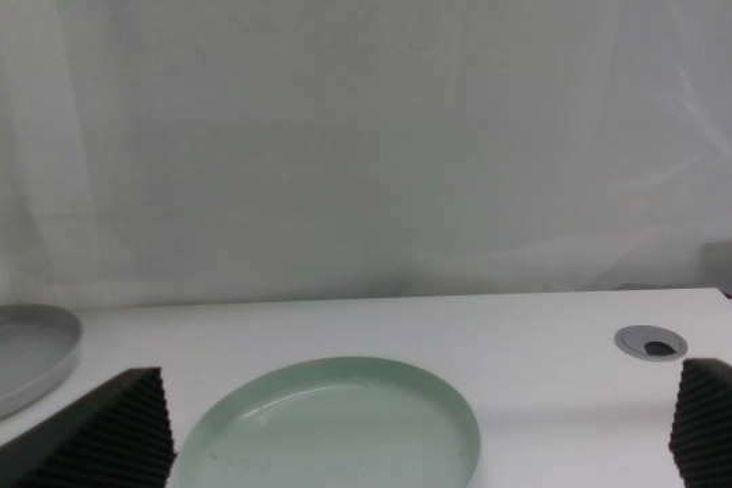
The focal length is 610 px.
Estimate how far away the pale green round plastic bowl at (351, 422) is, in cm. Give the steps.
True size: about 18.4 cm
Opposite edges: (198, 422), (476, 422)
Size in pixels = 476 - 198 = 278 px
Depth = focal length * true size / size in pixels = 610 * 18.4 / 278 = 40.4 cm
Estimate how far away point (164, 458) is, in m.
0.115
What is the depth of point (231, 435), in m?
0.416
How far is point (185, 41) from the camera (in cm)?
52.3
